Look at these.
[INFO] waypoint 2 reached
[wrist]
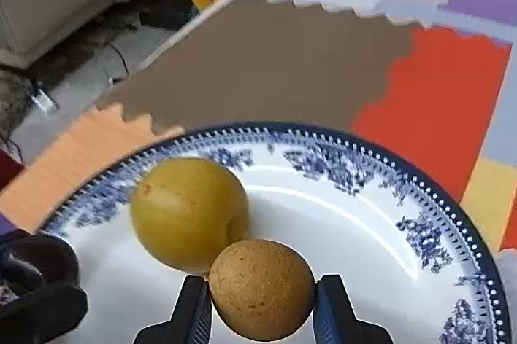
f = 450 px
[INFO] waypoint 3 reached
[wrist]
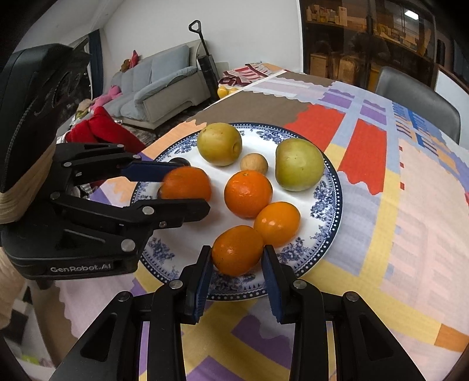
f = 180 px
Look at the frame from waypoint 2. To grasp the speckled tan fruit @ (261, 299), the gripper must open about 2.8 centimeters.
